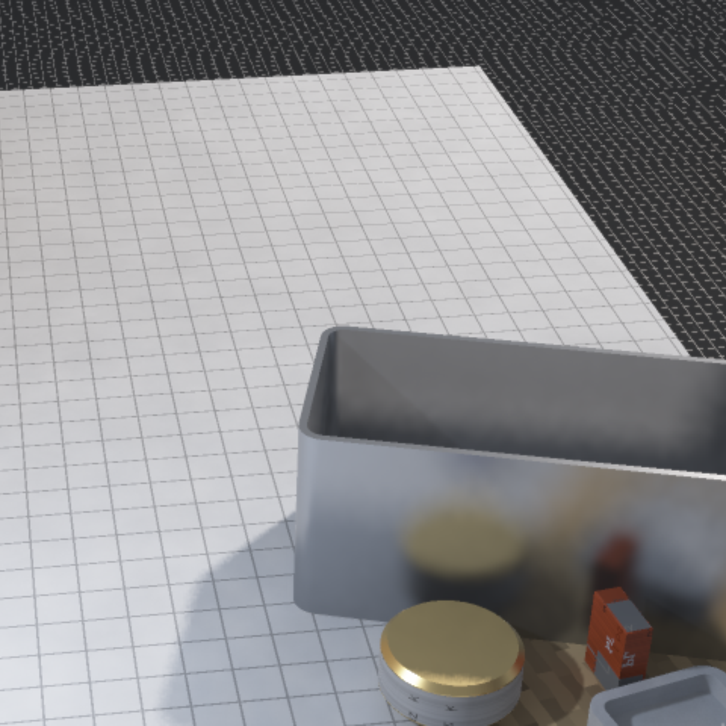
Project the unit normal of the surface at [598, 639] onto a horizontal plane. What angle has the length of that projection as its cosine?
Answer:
0 degrees
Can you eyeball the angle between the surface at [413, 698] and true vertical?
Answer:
0 degrees
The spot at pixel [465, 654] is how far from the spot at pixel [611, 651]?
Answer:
8.8 cm
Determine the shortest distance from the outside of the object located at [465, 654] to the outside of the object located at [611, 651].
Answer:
4.6 cm
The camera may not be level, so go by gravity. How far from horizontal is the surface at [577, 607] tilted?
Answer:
90 degrees
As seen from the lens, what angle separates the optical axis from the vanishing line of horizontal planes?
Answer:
31 degrees
